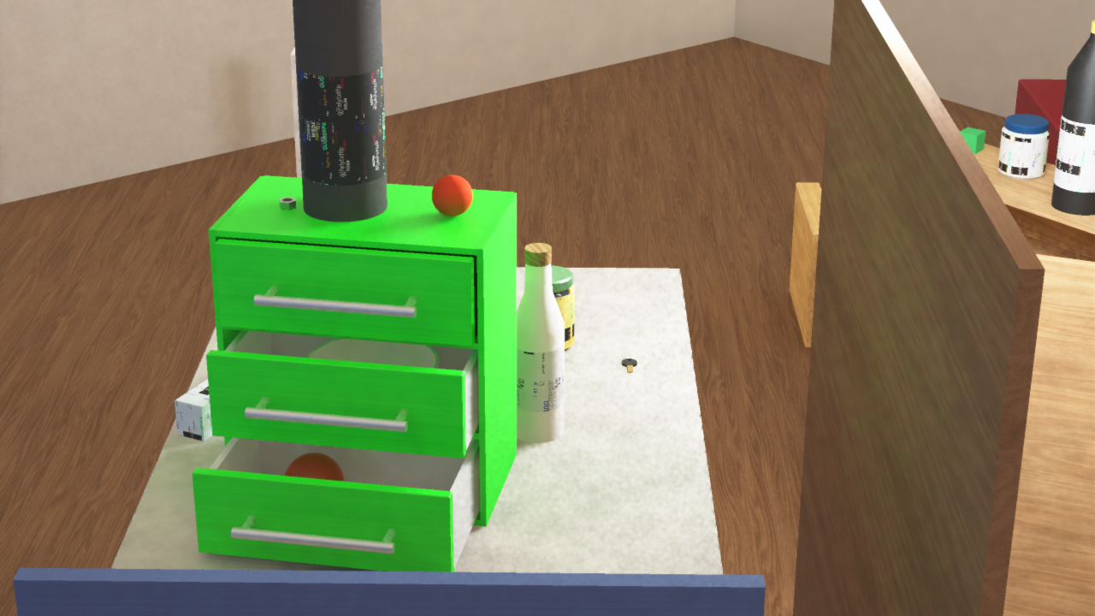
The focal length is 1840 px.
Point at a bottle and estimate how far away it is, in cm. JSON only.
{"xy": [539, 352], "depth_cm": 207.7}
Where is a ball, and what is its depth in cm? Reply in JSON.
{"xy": [452, 195], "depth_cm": 188.1}
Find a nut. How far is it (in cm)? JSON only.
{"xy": [287, 204], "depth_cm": 191.9}
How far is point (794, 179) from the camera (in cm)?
530.6
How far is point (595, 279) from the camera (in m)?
2.572
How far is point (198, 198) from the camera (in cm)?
514.3
